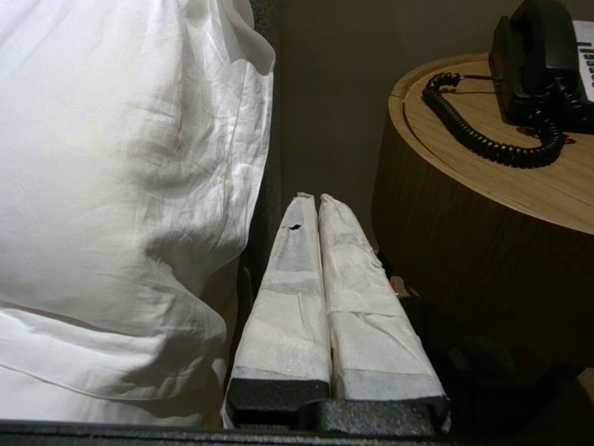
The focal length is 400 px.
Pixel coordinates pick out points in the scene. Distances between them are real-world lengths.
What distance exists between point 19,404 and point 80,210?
11.3cm

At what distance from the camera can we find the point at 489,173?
360 millimetres

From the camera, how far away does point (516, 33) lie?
1.665 feet

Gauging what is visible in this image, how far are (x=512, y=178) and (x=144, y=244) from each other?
1.002 ft

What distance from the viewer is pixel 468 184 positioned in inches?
13.44

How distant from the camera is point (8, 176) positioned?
0.798 feet

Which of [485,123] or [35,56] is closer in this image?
[35,56]

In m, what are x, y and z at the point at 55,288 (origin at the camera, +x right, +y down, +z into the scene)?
(-0.143, 0.039, 0.234)

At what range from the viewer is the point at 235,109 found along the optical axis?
1.273ft

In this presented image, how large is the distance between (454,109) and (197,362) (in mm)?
345

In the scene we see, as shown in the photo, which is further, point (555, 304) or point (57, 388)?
point (555, 304)

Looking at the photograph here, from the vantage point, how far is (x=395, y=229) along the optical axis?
1.474 ft

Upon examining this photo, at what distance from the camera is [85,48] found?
0.306 metres

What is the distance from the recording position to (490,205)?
0.330m

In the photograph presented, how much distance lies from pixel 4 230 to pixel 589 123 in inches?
20.22

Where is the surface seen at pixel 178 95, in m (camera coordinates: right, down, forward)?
(-0.094, -0.102, 0.319)

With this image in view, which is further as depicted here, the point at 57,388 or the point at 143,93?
the point at 143,93

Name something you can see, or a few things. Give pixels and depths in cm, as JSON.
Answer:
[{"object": "handset", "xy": [552, 48], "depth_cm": 42.5}]
